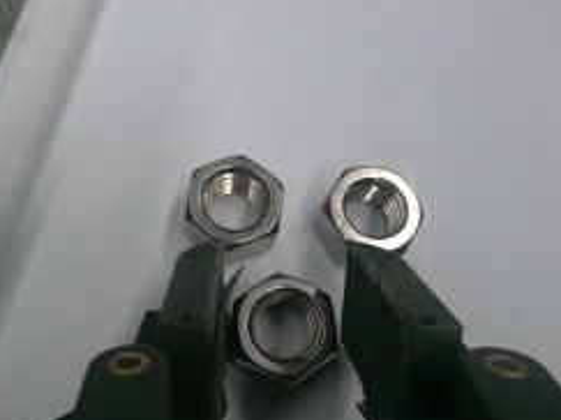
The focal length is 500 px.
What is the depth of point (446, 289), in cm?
12.0
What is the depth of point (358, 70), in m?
0.137
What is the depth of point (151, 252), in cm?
11.7
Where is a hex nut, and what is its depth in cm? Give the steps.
Location: (372, 188)
Endpoints: (314, 222), (418, 202)
Size in the image = √((418 - 314)² + (222 - 202)²) = 106 px
Real size ≈ 2.4 cm
Depth = focal length × real size / size in the image = 500 × 2.4 / 106 = 11.3 cm
